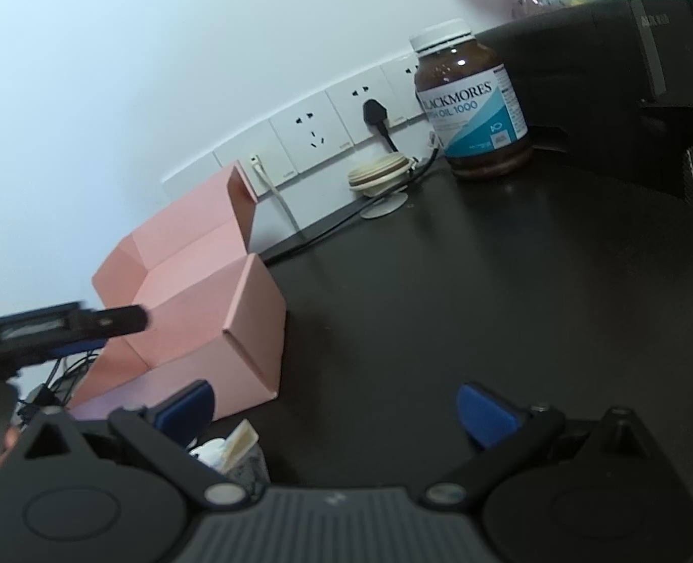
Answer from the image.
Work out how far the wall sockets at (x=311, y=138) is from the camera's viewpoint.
About 47.7 centimetres
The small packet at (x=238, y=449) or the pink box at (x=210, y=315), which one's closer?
The small packet
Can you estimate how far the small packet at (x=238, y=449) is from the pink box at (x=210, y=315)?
About 18.1 centimetres
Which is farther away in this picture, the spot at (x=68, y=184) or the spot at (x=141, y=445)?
The spot at (x=68, y=184)
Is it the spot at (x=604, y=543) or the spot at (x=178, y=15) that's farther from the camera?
The spot at (x=178, y=15)
